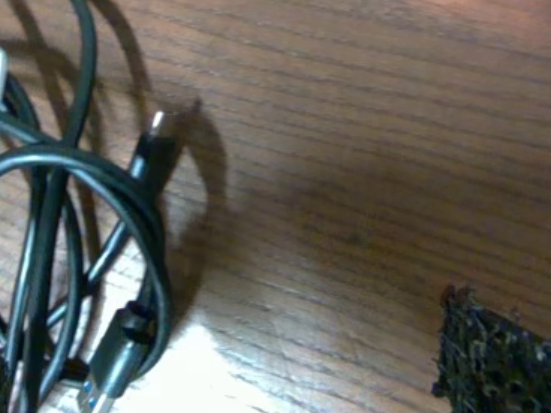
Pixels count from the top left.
Looking at this photo, what's the depth of pixel <391, 54> (cm)?
13.0

please estimate depth for pixel <391, 394>
(Unit: cm)
13.1

Camera-to-pixel <81, 89> range (cm)?
13.1

